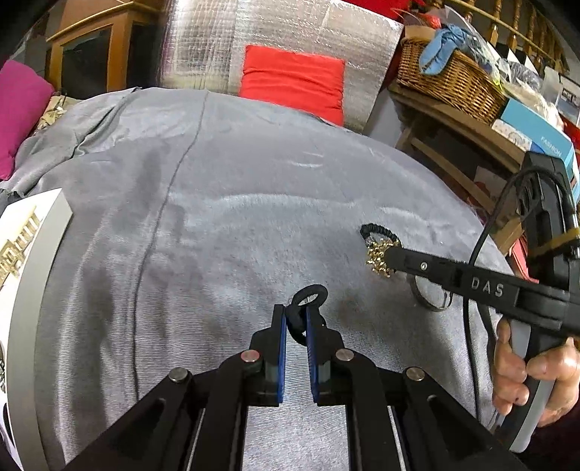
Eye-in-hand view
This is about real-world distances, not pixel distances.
the spot at 275,428 to the spot at 191,117 dist ... 58.0 centimetres
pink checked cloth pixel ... No pink checked cloth visible
red cushion pixel ... 293,82
